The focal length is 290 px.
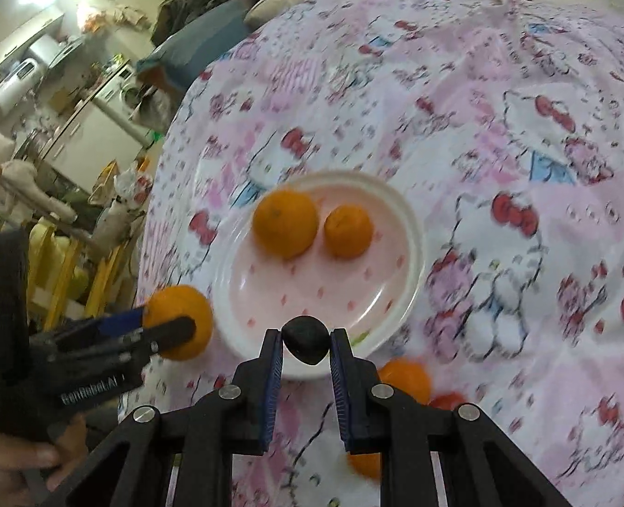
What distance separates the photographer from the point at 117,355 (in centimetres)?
12.2

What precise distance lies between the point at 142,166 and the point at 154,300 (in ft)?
7.591

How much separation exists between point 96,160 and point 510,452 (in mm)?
2642

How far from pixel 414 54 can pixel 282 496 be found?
21.43 inches

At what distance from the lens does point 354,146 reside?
30.0 centimetres

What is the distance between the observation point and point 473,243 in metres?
0.196

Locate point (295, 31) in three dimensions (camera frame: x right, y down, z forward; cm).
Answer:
(-3.2, -47.1, 47.1)

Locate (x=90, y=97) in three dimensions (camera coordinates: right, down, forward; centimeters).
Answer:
(-188.0, -137.0, 161.7)

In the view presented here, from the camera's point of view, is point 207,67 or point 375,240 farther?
point 207,67

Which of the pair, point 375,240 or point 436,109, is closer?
point 375,240

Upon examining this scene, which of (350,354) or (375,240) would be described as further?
(375,240)

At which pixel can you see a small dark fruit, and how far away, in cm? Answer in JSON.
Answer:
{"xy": [305, 334], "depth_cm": 11.6}

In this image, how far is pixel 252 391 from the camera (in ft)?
0.260

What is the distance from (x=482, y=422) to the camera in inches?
2.36

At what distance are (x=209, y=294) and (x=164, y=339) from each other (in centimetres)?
12.9

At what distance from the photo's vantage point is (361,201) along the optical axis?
260 millimetres

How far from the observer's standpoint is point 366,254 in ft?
0.805

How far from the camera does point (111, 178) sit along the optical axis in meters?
1.615
